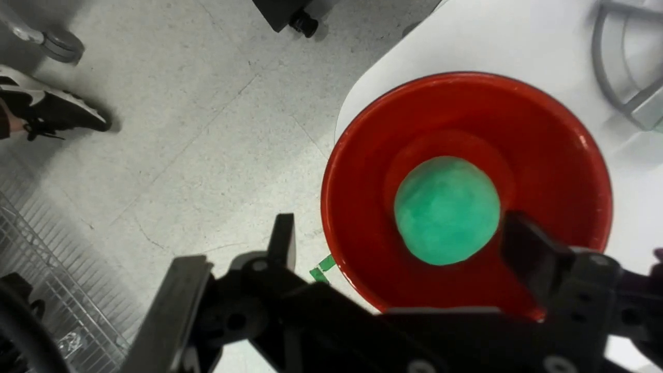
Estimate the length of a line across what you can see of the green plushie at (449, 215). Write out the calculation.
Physical size: about 6.0 cm
Edges: (423, 163), (470, 256)
Apparent size = sqrt((470 - 423)^2 + (256 - 163)^2) = 104 px
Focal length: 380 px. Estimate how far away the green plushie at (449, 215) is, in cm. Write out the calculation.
Depth = focal length * physical size / apparent size = 380 * 6.0 / 104 = 21.9 cm
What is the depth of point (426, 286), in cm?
25.4
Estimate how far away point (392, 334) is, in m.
0.077
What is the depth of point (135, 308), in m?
0.998
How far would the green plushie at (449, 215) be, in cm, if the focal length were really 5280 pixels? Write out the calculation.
Depth = focal length * physical size / apparent size = 5280 * 6.0 / 104 = 304.6 cm
